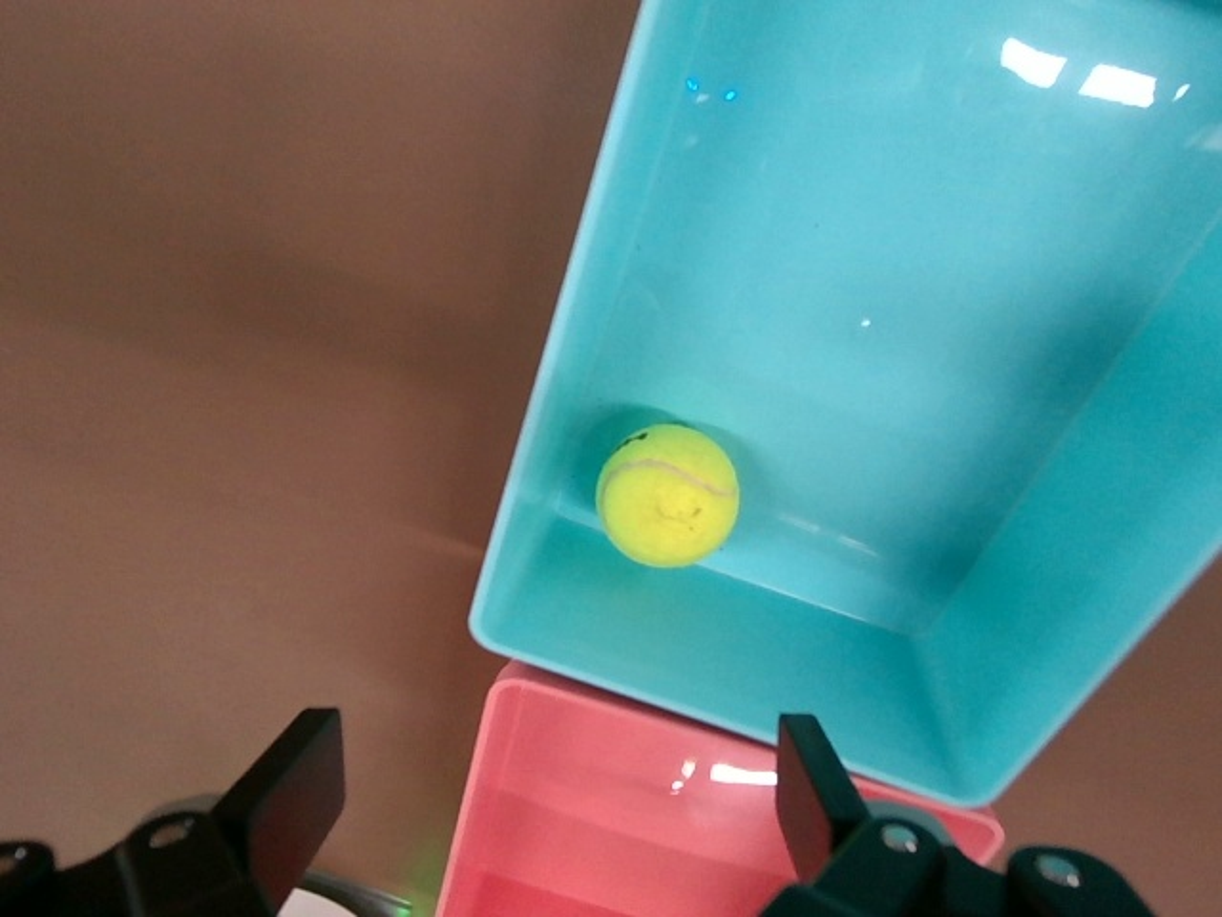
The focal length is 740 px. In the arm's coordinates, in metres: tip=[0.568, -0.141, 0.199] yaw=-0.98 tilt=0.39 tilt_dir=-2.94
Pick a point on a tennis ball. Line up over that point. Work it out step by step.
Tennis ball: pixel (669, 486)
Where the gripper would land: (654, 389)
Gap right in the picture ~ 0.012 m
Gap up in the picture ~ -0.022 m
Picture right, in the arm's axes = (cos(yaw), sin(yaw)) = (cos(-0.98), sin(-0.98)) = (0.557, -0.830)
Picture up, in the arm's axes = (-sin(yaw), cos(yaw)) = (0.830, 0.557)
Move = gap right * picture right + gap up * picture up = 0.012 * (0.557, -0.830) + (-0.022) * (0.830, 0.557) = (-0.012, -0.022) m
Target = tip + move = (0.568, -0.141) + (-0.012, -0.022) = (0.556, -0.163) m
Length of the move = sqrt((-0.012)**2 + (-0.022)**2) = 0.025 m
Already lined up (within 0.02 m)? 0.025 >= 0.02, so no
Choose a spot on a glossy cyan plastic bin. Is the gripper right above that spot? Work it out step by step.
Glossy cyan plastic bin: pixel (898, 249)
Where the gripper would land: (654, 389)
Gap right in the picture ~ 0.099 m
Gap up in the picture ~ 0.066 m
Picture right, in the arm's axes = (cos(yaw), sin(yaw)) = (cos(-0.98), sin(-0.98)) = (0.557, -0.830)
Picture up, in the arm's axes = (-sin(yaw), cos(yaw)) = (0.830, 0.557)
Move = gap right * picture right + gap up * picture up = 0.099 * (0.557, -0.830) + 0.066 * (0.830, 0.557) = (0.110, -0.045) m
Target = tip + move = (0.568, -0.141) + (0.110, -0.045) = (0.678, -0.186) m
Length of the move = sqrt(0.110**2 + (-0.045)**2) = 0.119 m
Lined up (within 0.02 m)? 0.119 >= 0.02, so no
